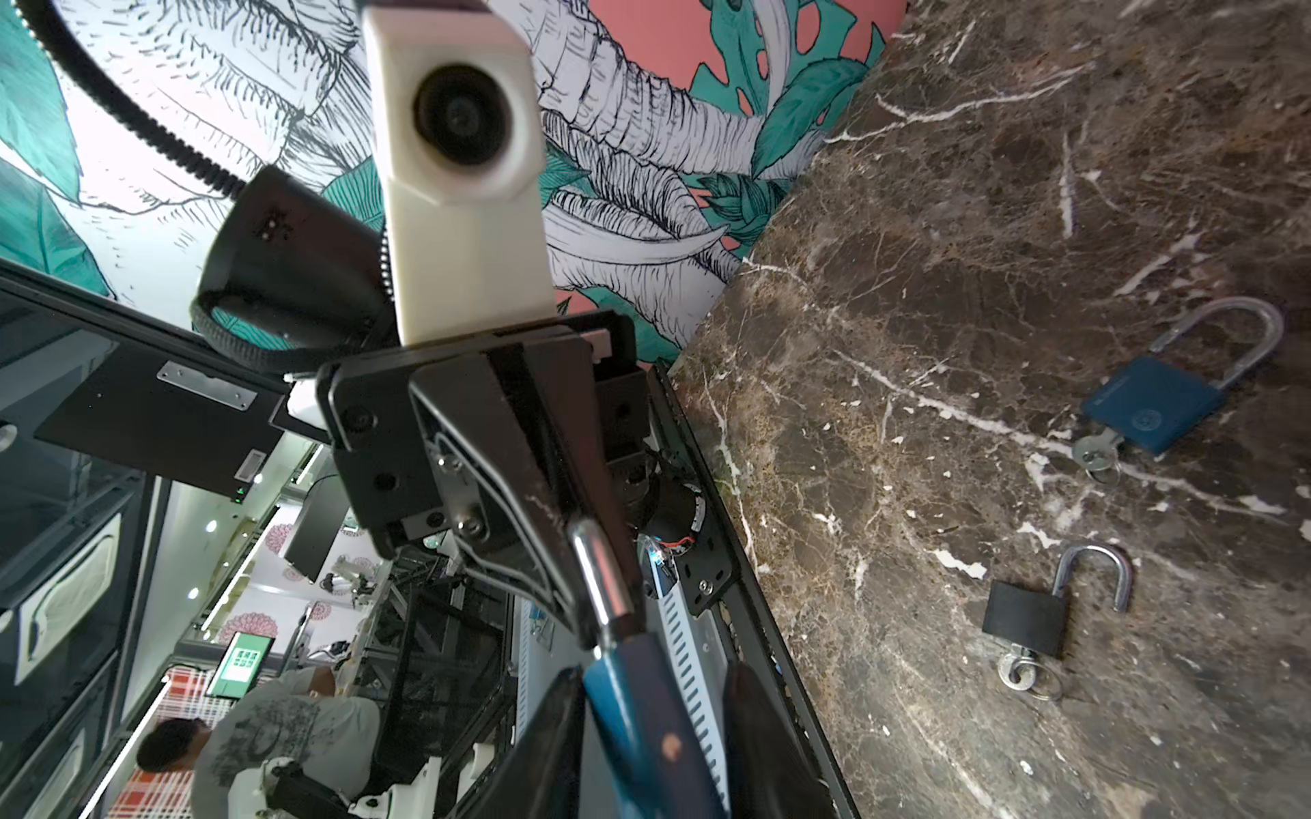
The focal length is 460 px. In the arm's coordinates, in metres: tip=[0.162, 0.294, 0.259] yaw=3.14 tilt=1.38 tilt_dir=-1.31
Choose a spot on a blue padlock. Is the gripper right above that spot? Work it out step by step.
Blue padlock: at (1154, 399)
Going straight down, the gripper lands at: (1102, 797)
Offset right in the image ≈ 0.109 m
Offset up in the image ≈ 0.133 m
Image right, in the arm's axes = (cos(yaw), sin(yaw)) = (cos(3.14), sin(3.14)) = (-1.000, 0.002)
Image up, in the arm's axes = (-sin(yaw), cos(yaw)) = (-0.002, -1.000)
Move = offset right · image right + offset up · image up = 0.109 · (-1.000, 0.002) + 0.133 · (-0.002, -1.000) = (-0.109, -0.133) m
Goal = tip + move = (0.162, 0.294) + (-0.109, -0.133) = (0.053, 0.161) m
Length of the move = √((-0.109)² + (-0.133)²) = 0.172 m
Lined up (within 0.02 m)? 0.172 ≥ 0.02, so no
